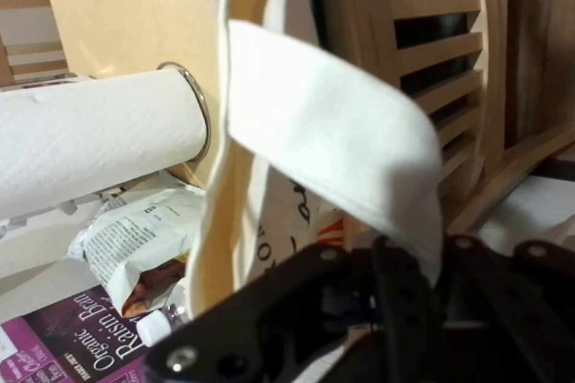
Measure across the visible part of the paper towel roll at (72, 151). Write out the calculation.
Actual size ≈ 13.2 cm
Endpoints: (55, 85), (84, 194)
Size in the image = √((84 − 55)² + (194 − 85)²) = 113 px
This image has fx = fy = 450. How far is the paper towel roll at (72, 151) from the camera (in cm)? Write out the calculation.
Depth = focal length × actual size / size in the image = 450 × 13.2 / 113 = 52.6 cm
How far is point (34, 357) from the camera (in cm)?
48.7
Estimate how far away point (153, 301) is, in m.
0.526
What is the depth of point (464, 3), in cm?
50.2
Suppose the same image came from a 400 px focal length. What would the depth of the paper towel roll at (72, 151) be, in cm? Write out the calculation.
Depth = focal length × actual size / size in the image = 400 × 13.2 / 113 = 46.7 cm
